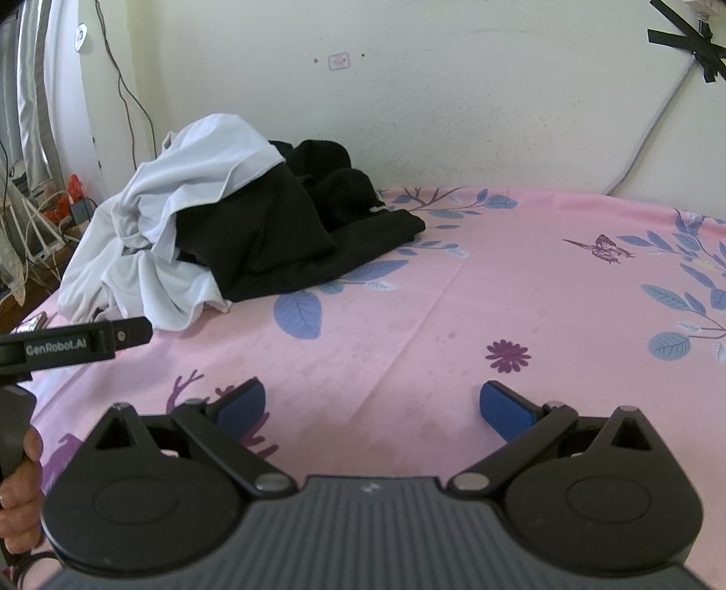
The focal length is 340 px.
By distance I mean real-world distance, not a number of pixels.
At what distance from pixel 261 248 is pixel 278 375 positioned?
124 mm

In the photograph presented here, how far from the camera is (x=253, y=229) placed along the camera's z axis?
0.261 metres

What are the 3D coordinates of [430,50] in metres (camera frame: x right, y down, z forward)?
(0.072, -0.323, 0.332)

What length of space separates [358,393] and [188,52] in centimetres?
73.8

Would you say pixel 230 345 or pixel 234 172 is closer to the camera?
pixel 230 345

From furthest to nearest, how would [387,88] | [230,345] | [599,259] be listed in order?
[387,88], [599,259], [230,345]

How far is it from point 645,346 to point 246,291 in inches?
11.59

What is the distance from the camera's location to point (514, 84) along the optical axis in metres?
0.316

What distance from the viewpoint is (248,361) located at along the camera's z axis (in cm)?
20.0

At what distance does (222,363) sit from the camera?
20.1 cm

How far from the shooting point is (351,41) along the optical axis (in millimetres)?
361

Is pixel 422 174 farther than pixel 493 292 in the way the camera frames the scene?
Yes

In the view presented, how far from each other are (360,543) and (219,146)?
13.02 inches

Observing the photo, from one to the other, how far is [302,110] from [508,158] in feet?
1.037

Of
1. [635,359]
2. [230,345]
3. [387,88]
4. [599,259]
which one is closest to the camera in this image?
[635,359]

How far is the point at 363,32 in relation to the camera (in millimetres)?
348

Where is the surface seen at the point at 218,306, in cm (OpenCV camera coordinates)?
(-12.1, 0.0, 24.6)

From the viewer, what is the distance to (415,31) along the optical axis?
12.73 inches

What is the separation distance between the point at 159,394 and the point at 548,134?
46.2 centimetres

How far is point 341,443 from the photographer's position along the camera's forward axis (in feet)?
0.467

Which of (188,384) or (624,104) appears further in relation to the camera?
(624,104)

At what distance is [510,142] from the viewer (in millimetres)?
363

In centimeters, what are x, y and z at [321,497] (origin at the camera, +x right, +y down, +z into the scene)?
(-0.9, 3.4, 5.2)
